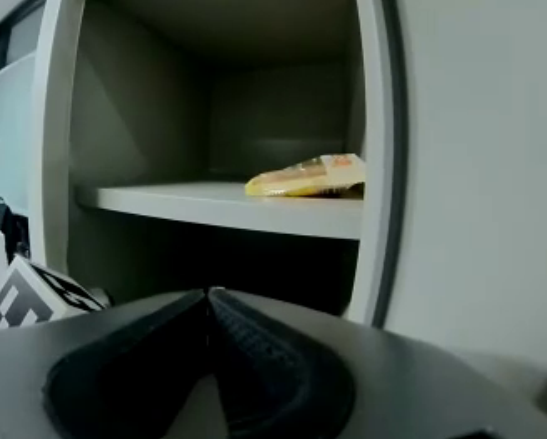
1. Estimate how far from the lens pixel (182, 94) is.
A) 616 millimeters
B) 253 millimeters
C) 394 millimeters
C
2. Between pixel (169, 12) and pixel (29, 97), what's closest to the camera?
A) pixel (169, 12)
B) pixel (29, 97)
A
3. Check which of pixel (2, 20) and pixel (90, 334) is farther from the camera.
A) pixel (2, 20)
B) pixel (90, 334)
A
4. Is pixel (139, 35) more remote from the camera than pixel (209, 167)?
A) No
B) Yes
A
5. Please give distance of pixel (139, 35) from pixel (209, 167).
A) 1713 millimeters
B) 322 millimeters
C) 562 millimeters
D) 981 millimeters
B
